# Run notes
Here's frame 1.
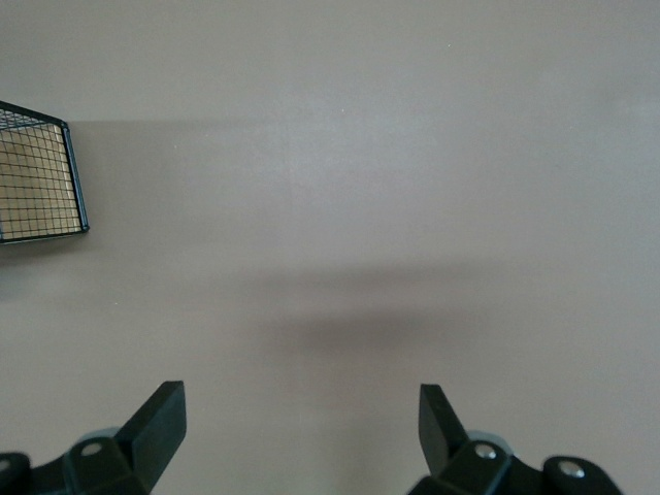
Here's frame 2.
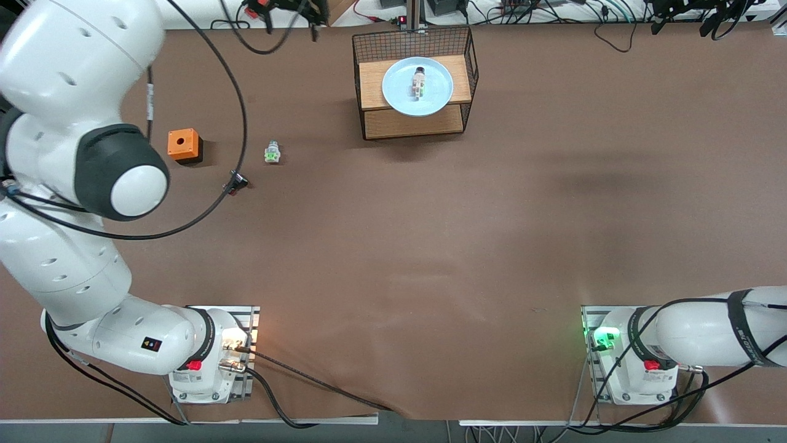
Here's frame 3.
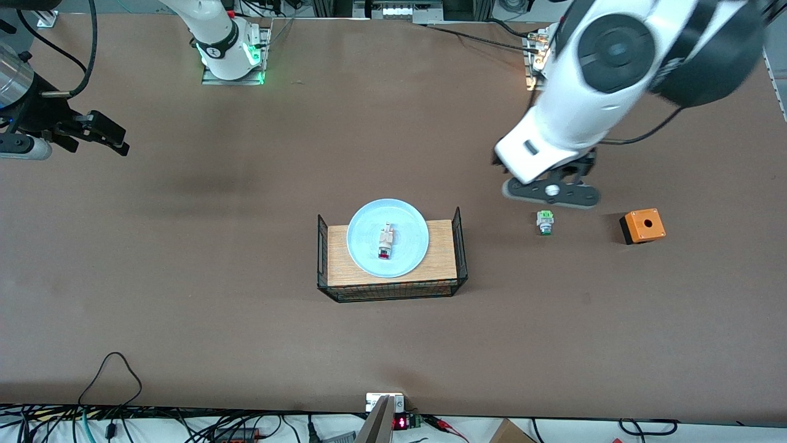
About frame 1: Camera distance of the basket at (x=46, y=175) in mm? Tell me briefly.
The basket at (x=46, y=175) sits 545 mm from the camera.
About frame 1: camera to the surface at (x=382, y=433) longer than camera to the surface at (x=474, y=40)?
Yes
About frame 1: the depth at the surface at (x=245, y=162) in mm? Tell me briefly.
The surface at (x=245, y=162) lies at roughly 546 mm from the camera.
